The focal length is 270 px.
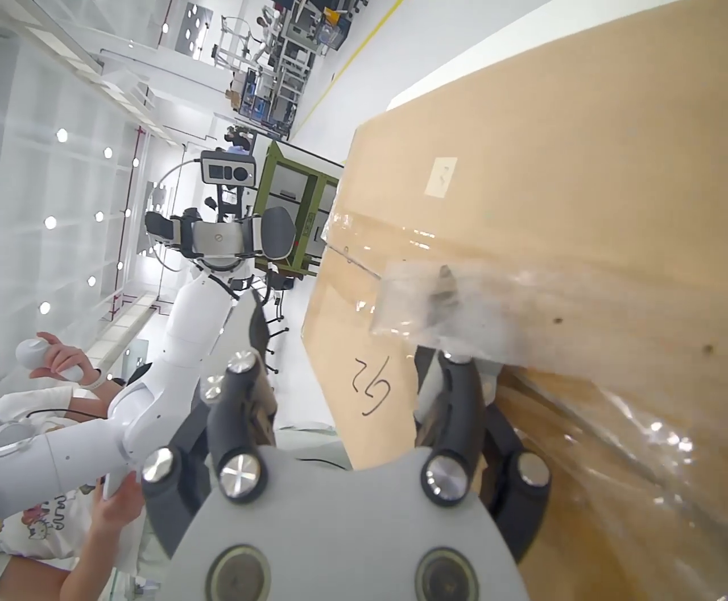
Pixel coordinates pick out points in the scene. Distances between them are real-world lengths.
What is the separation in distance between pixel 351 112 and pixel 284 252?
297.4 centimetres

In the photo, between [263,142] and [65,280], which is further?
[65,280]

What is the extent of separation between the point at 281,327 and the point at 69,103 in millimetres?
4631

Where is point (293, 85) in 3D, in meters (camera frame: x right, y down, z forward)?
(-1.126, -3.746, 4.799)

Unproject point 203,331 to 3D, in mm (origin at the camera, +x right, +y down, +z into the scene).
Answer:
(-233, 63, 415)

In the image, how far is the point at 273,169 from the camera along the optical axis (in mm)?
1680

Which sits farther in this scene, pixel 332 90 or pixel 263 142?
pixel 332 90

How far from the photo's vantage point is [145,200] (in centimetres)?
545.3

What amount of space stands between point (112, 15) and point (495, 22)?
18.251 feet

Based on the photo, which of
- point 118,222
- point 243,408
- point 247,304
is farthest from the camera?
point 118,222

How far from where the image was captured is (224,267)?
1.150ft

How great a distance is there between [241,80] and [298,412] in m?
5.538

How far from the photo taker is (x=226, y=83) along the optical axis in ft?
14.970

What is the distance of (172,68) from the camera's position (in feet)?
14.026

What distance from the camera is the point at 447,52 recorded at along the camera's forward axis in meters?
1.519

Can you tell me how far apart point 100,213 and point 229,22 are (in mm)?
4184

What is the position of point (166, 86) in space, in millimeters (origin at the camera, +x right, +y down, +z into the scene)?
(-3206, -3489, 4361)

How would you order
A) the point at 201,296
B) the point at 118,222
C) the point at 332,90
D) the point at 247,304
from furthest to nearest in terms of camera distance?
the point at 118,222 > the point at 332,90 > the point at 201,296 > the point at 247,304

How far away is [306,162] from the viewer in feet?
5.957

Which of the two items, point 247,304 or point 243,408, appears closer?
point 243,408

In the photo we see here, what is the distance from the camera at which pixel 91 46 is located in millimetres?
3405

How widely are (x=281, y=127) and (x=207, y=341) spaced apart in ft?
19.114

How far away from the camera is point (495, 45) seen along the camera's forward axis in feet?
1.063
